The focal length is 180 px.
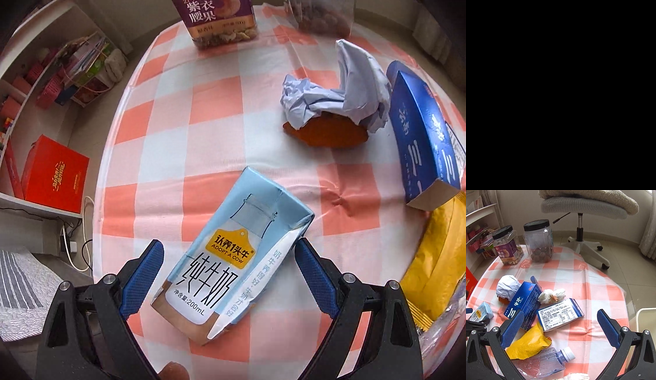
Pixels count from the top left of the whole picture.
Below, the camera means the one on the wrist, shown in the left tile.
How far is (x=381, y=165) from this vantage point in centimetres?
11.2

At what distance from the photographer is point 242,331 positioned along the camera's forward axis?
0.113 metres

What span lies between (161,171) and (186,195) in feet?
0.129

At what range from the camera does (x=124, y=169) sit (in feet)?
0.586

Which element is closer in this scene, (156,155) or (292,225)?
(292,225)

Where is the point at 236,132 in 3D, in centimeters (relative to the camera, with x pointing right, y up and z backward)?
(0.6, 5.3, -15.2)

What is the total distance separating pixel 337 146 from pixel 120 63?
1.140 metres

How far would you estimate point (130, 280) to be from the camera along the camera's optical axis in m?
0.069

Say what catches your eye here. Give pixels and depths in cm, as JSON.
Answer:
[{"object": "checked bench", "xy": [163, 122], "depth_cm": 17.9}, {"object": "milk carton", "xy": [233, 257], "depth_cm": 10.4}]

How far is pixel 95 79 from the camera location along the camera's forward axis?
626mm

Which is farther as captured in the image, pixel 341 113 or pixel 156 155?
pixel 156 155

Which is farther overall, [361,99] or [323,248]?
[323,248]

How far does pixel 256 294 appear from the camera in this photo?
9.8 centimetres

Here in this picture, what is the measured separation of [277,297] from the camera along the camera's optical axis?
0.114m

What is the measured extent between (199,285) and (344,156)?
5.73 inches

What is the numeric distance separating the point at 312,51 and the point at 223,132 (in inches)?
6.29

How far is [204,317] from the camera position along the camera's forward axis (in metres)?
0.098

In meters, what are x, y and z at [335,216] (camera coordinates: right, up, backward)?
(0.080, -0.017, -0.117)
